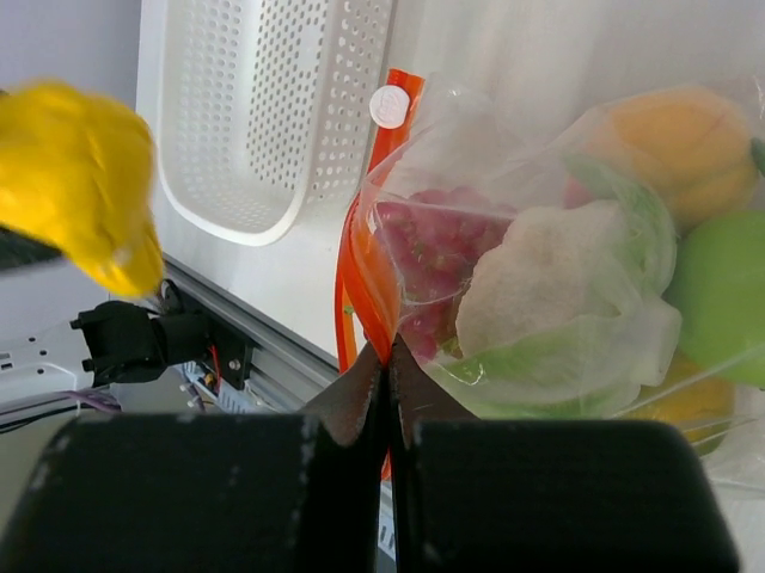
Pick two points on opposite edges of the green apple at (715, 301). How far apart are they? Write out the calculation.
True size ≈ 7.3 cm
Endpoints: (715, 219), (715, 365)
Apparent size = 365 − 219 = 146 px
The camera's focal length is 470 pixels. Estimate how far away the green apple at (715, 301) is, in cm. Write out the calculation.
Depth = focal length × true size / apparent size = 470 × 7.3 / 146 = 23.5 cm
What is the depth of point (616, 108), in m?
0.286
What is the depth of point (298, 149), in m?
0.476
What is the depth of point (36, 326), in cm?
71.8
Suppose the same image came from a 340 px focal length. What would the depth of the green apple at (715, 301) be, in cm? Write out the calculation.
Depth = focal length × true size / apparent size = 340 × 7.3 / 146 = 17.0 cm
